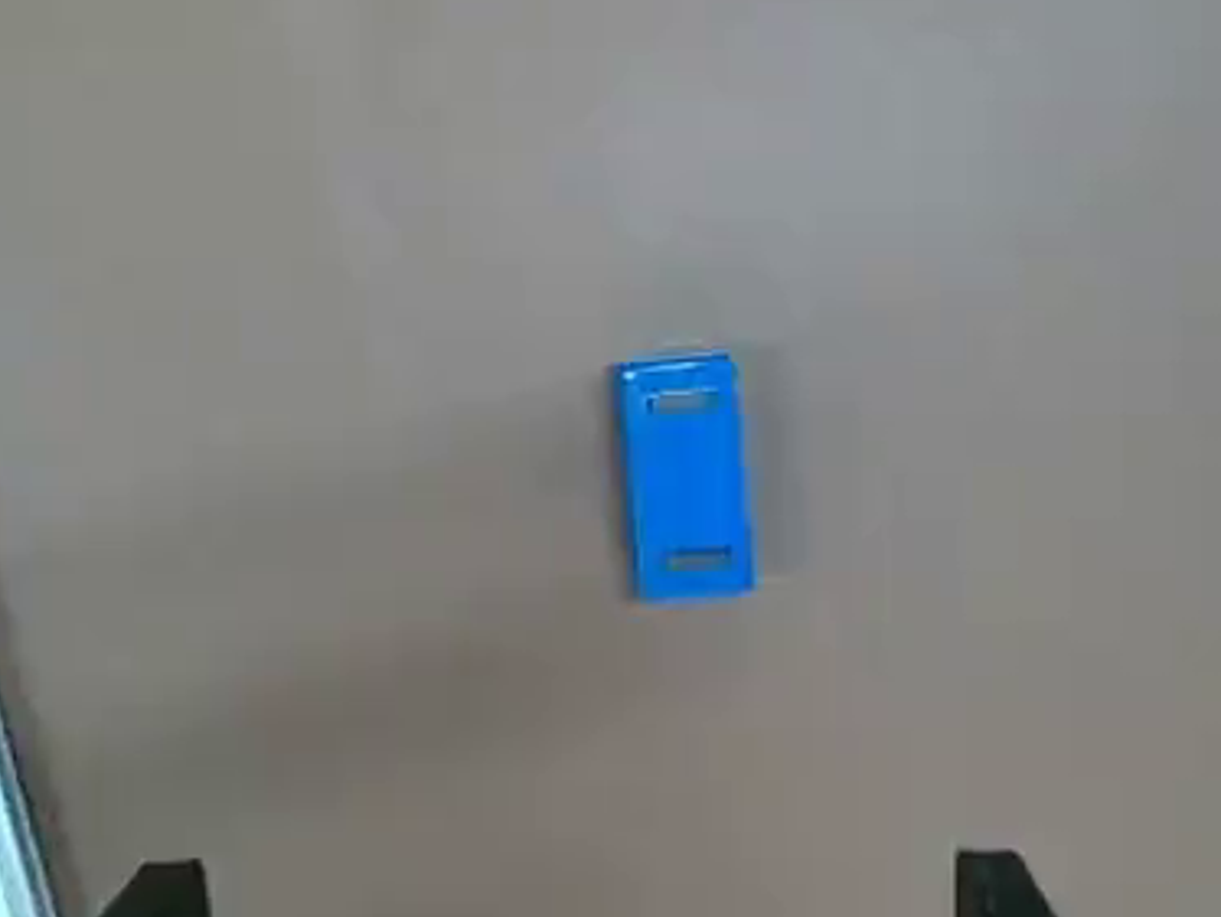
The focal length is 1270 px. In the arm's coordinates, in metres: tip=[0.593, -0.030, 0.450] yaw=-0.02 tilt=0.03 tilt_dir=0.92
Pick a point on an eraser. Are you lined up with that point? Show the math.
Eraser: at (683, 481)
Where the gripper would land: (630, 463)
Error right in the image ≈ 0.023 m
Error up in the image ≈ -0.009 m
Image right, in the arm's axes = (cos(yaw), sin(yaw)) = (cos(-0.02), sin(-0.02)) = (1.000, -0.020)
Image up, in the arm's axes = (-sin(yaw), cos(yaw)) = (0.020, 1.000)
Move = error right × image right + error up × image up = 0.023 × (1.000, -0.020) + (-0.009) × (0.020, 1.000) = (0.023, -0.009) m
Goal = tip + move = (0.593, -0.030) + (0.023, -0.009) = (0.616, -0.039) m
Distance to move = √(0.023² + (-0.009)²) = 0.025 m
Lined up (within 0.02 m)? 0.025 ≥ 0.02, so no
